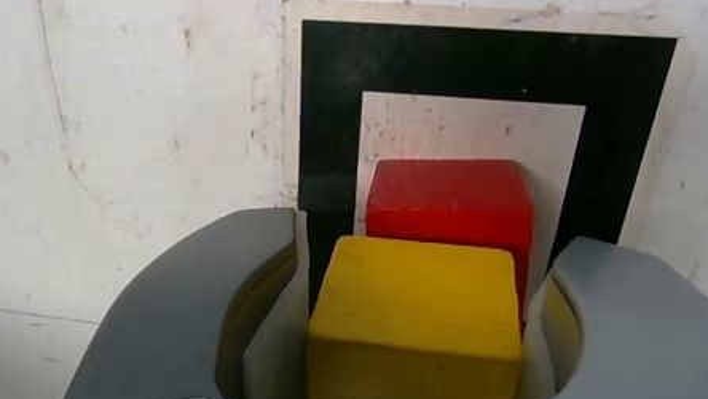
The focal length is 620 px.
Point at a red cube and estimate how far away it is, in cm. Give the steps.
Location: (436, 201)
Edge pixels: (367, 217), (531, 237)
Size in the image = √((531 − 367)² + (237 − 217)²) = 165 px
Actual size ≈ 3.9 cm
Depth = focal length × actual size / size in the image = 620 × 3.9 / 165 = 14.7 cm
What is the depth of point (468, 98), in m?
0.17
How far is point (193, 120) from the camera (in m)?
0.19
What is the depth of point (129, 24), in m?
0.18
